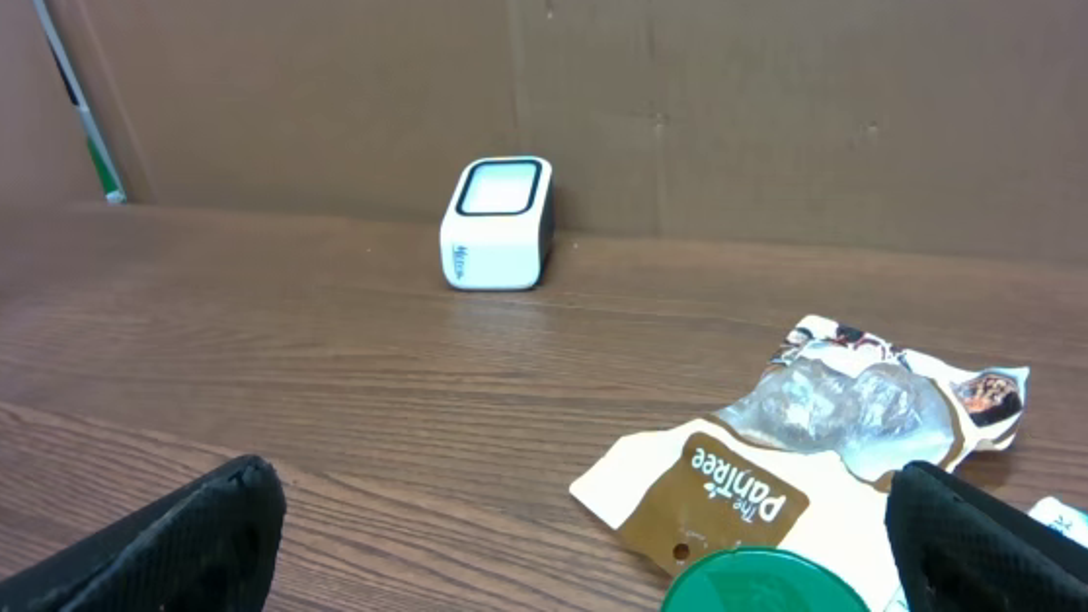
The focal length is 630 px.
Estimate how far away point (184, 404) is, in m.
0.440
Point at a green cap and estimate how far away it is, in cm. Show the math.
Position in the image: (753, 579)
Edges: (677, 579), (841, 579)
Apparent size = 841 − 677 = 164 px
Actual size ≈ 4.9 cm
Distance from the camera = focal length × actual size / apparent size = 630 × 4.9 / 164 = 18.8 cm
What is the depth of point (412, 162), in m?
0.728
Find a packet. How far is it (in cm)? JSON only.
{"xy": [761, 476], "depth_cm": 29.4}
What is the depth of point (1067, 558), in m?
0.064
